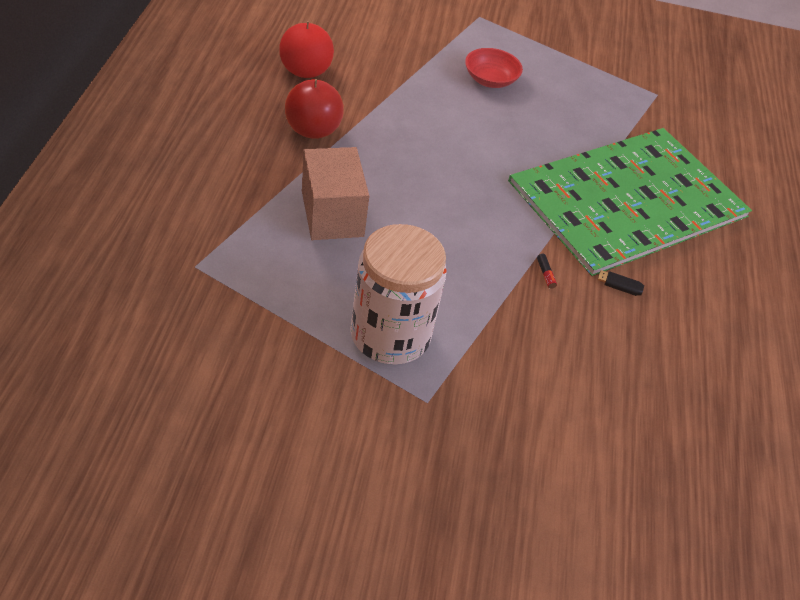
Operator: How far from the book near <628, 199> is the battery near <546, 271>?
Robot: They're about 6.8 inches apart.
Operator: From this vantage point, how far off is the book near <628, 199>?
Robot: 41.9 inches or so.
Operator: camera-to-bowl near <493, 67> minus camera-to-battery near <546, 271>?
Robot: About 9.8 inches.
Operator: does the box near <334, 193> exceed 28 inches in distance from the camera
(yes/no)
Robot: yes
